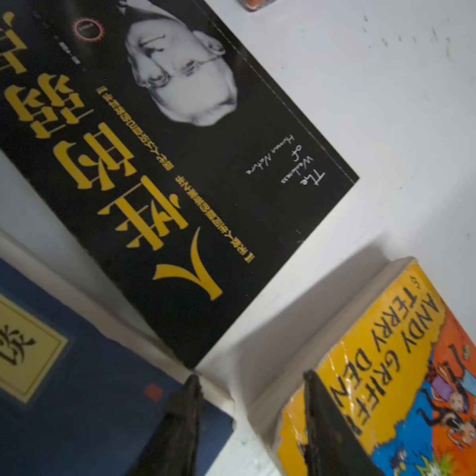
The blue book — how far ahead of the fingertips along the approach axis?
approximately 0.5 inches

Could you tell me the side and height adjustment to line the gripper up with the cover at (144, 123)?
left by 2.4 inches and up by 2.9 inches

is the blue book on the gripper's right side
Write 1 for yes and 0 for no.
0

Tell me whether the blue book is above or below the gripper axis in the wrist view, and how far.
down by 0.8 inches

